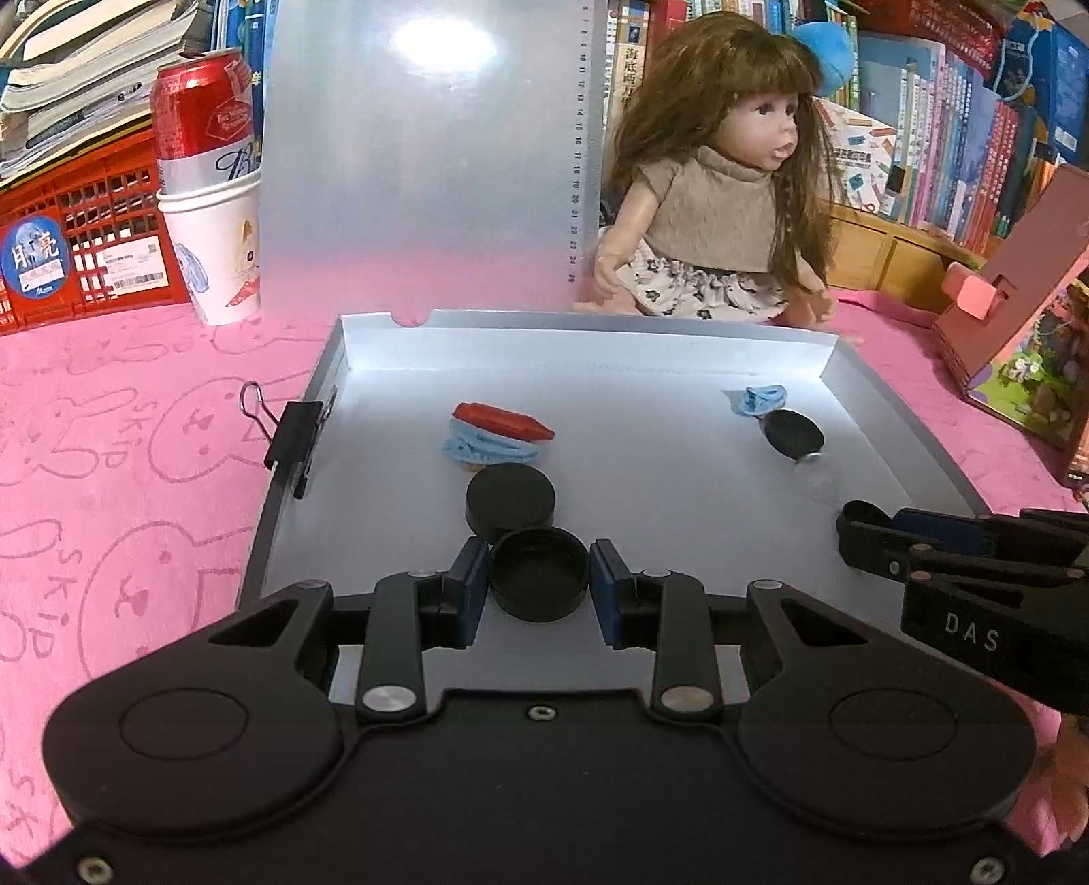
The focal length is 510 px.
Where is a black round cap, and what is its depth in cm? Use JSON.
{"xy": [508, 495], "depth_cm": 18.7}
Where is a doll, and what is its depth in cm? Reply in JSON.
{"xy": [720, 161], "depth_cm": 28.7}
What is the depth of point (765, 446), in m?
0.241
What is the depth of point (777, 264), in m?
0.321
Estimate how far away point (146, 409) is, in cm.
21.9
